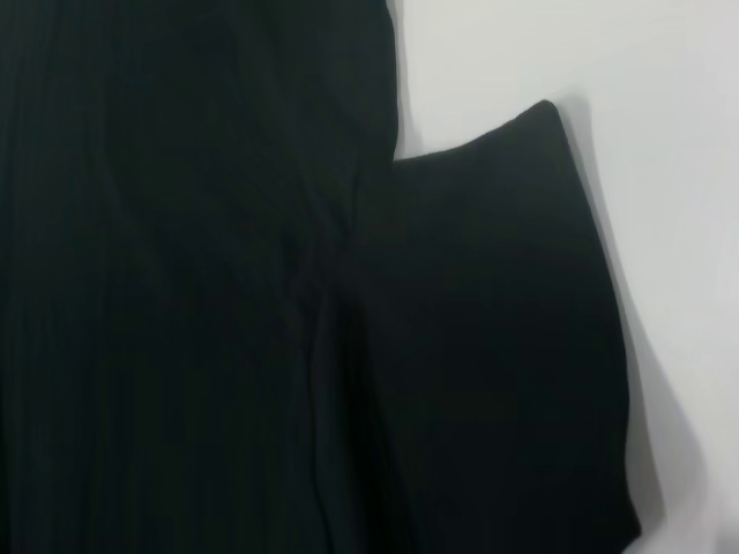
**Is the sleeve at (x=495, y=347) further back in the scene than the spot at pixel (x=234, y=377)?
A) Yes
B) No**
B) No

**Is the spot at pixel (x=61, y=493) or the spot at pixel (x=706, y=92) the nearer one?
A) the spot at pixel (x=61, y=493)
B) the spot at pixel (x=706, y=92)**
B) the spot at pixel (x=706, y=92)

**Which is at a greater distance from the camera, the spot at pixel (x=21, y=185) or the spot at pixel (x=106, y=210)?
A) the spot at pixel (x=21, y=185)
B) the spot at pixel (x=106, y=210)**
A) the spot at pixel (x=21, y=185)

